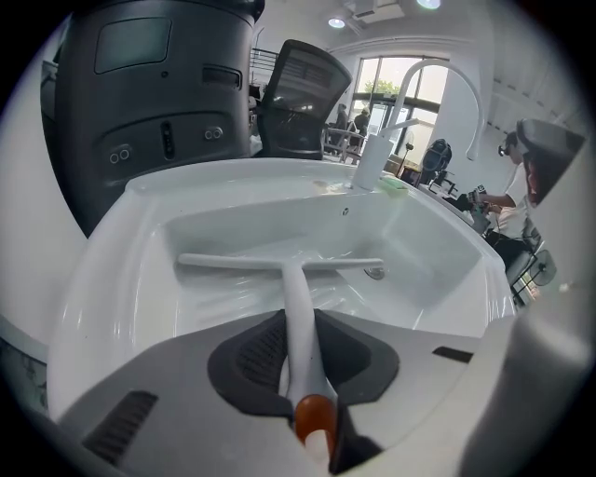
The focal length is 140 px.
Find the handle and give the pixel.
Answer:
(296, 299)

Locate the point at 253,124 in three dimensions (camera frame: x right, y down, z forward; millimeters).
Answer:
(-224, -594, 588)

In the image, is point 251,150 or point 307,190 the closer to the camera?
point 307,190

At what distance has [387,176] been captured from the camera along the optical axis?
36.6cm

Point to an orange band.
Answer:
(315,410)

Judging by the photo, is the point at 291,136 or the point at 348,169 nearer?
the point at 348,169

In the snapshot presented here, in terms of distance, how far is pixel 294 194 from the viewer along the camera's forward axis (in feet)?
0.648

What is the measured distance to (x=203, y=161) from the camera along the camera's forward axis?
1.000 ft

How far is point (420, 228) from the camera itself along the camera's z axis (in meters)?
0.352

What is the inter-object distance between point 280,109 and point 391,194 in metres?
0.649

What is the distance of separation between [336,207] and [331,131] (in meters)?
2.848

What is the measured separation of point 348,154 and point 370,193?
2.403 meters

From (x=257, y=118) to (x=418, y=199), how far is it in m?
0.754

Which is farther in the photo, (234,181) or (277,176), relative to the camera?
(277,176)

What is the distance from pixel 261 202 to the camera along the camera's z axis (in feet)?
0.551

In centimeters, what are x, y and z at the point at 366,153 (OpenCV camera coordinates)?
(14.3, -17.9, 24.7)

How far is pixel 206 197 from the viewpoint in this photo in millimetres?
155

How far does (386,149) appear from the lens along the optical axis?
0.228 m

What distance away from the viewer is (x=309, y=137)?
750mm
